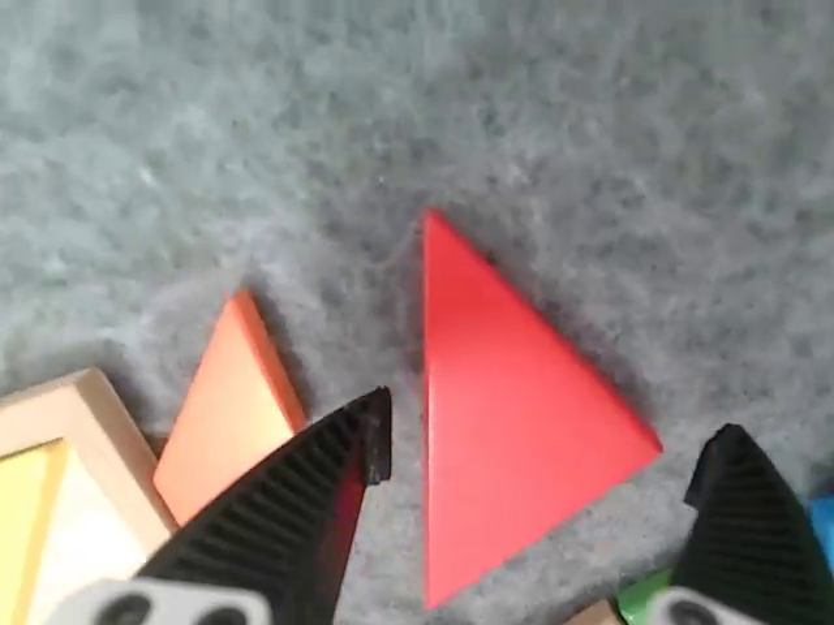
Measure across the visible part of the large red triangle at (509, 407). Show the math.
Real span: about 4.2 cm
Edge pixels: (424, 408), (630, 407)
Apparent span = sqrt((630 - 424)^2 + (408 - 407)^2) = 206 px
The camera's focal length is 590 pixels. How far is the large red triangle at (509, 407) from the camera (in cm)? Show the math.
Depth = focal length * real span / apparent span = 590 * 4.2 / 206 = 12.0 cm
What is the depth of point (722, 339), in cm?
12.0
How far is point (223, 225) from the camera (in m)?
0.118
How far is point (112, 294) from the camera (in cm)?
12.5
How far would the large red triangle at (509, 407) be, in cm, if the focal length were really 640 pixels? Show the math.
Depth = focal length * real span / apparent span = 640 * 4.2 / 206 = 13.0 cm
